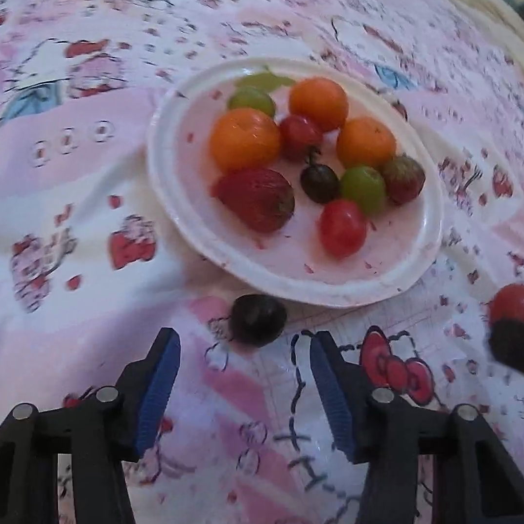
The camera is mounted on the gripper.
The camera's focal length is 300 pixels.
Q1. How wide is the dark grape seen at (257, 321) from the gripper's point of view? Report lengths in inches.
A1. 1.0in

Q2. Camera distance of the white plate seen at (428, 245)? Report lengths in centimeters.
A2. 16.3cm

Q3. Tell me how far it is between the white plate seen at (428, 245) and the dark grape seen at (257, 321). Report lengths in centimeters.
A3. 11.9cm

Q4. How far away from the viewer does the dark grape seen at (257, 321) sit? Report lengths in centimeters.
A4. 13.2cm

